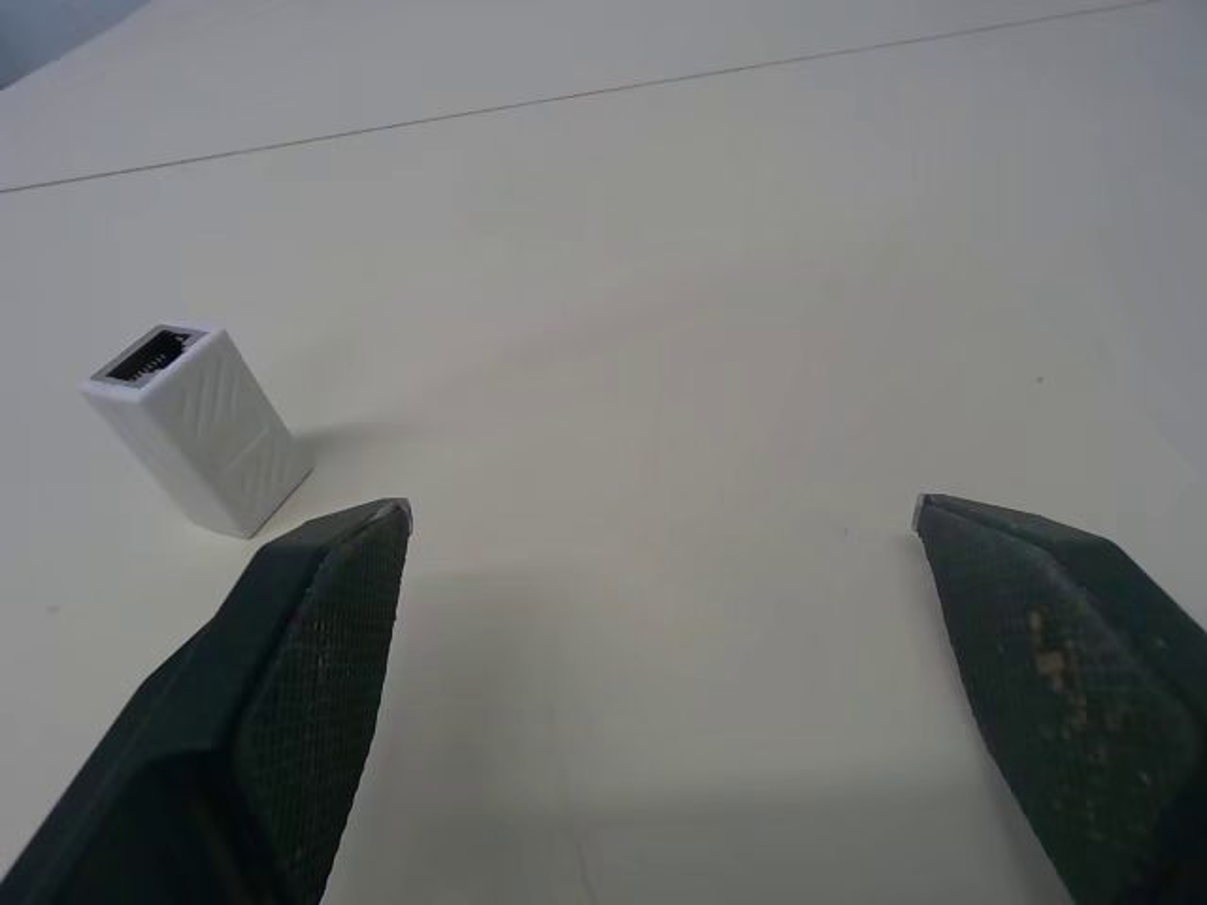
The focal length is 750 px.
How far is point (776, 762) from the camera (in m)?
0.095
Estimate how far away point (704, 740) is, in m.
0.099
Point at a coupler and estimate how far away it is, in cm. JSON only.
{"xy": [197, 427], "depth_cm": 12.4}
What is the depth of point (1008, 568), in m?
0.078
